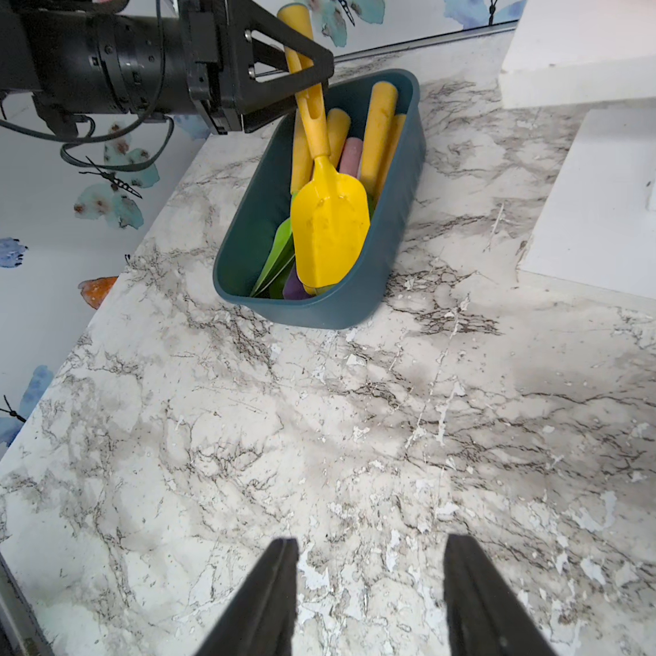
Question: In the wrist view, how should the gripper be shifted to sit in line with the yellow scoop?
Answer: 2.9 centimetres left, then 4.0 centimetres up

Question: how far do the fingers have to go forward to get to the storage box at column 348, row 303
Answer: 21.8 centimetres

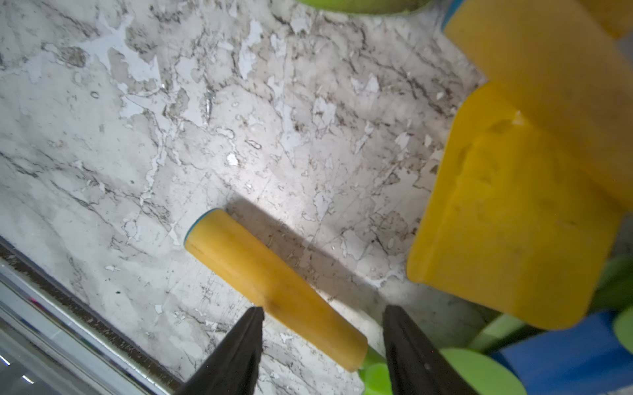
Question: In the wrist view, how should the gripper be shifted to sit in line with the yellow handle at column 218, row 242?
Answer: 4.9 centimetres left, then 2.1 centimetres up

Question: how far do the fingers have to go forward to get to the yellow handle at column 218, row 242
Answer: 2.4 centimetres

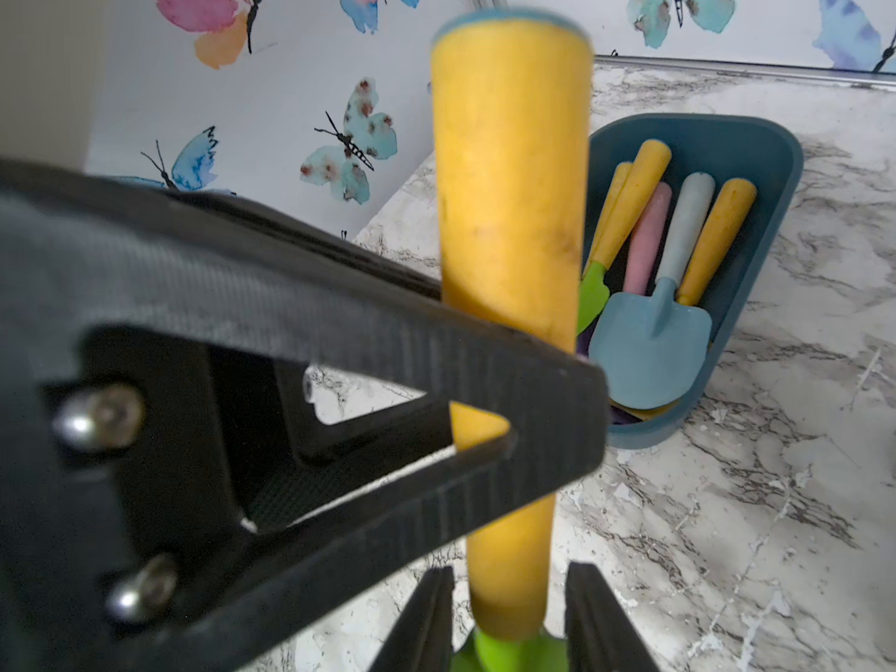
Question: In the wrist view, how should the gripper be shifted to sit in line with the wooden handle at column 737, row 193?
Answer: 17.6 centimetres right, then 5.5 centimetres up

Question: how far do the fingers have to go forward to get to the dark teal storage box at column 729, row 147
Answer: 27.9 centimetres

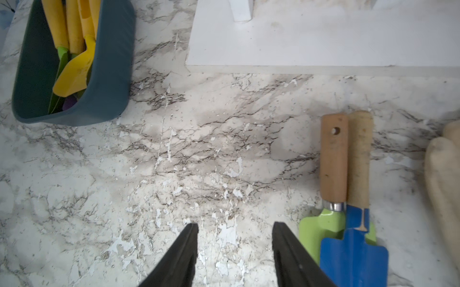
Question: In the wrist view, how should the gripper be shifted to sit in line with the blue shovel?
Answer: 11.2 centimetres right, then 7.1 centimetres down

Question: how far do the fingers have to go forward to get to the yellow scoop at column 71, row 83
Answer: 19.1 centimetres

